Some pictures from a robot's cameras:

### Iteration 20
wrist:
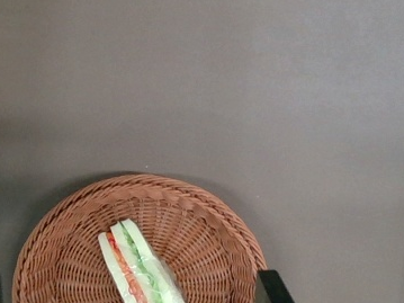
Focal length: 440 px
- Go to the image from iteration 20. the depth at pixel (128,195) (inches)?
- 20.1 inches

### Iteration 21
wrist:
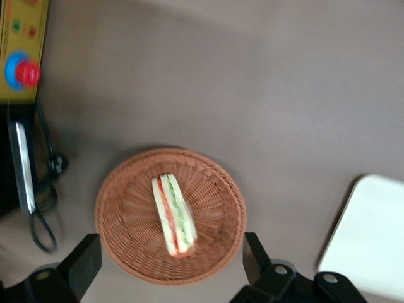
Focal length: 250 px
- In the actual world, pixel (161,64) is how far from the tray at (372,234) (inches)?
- 23.1 inches
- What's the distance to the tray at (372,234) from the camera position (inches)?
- 21.5 inches
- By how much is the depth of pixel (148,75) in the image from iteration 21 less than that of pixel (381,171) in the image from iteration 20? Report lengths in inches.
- 3.5 inches
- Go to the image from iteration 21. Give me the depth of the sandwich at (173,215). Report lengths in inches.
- 17.2 inches
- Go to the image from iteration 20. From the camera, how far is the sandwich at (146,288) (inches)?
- 18.3 inches
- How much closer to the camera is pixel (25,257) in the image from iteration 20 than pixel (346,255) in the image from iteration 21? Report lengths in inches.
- 3.0 inches
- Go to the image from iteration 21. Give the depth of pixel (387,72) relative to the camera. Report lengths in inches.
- 18.6 inches
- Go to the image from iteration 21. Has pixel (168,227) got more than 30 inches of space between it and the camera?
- no
